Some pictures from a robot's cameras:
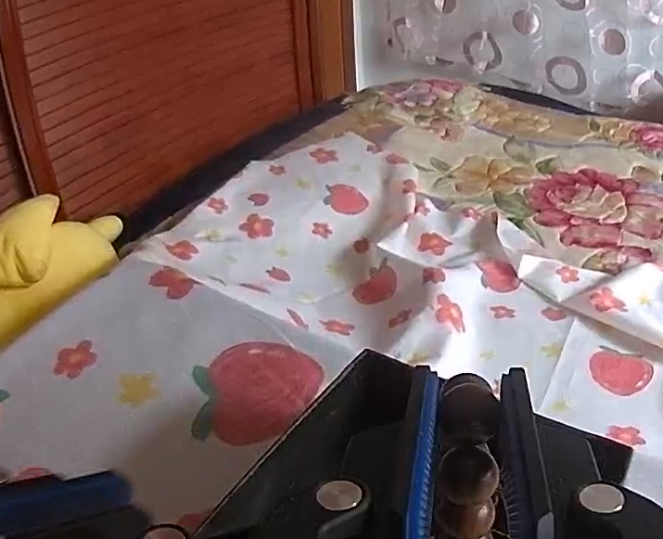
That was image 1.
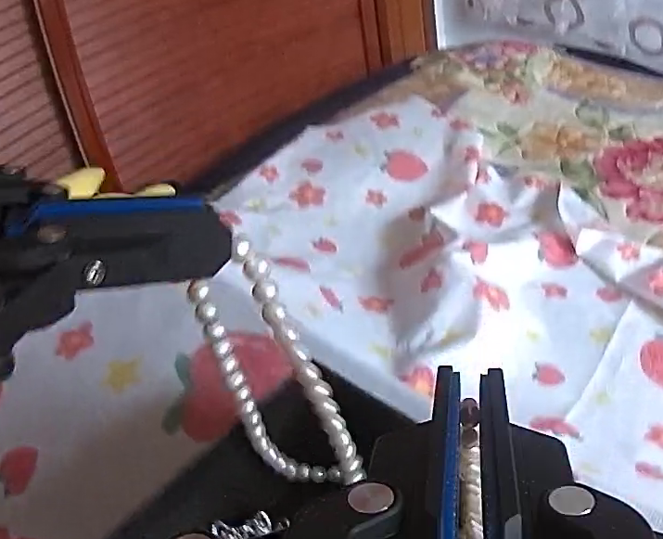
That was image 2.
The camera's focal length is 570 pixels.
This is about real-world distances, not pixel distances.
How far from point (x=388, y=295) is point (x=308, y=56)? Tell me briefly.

Roughly 67.4 cm in a straight line.

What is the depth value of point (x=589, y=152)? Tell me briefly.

91.9 cm.

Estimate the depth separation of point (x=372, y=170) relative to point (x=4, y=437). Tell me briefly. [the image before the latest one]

Looks like 73.7 cm.

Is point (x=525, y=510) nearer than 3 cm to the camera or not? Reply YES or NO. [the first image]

NO

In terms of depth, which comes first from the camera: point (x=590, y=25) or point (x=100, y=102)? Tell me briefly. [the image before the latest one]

Pretty sure it's point (x=100, y=102).

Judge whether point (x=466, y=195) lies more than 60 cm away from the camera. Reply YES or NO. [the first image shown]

YES

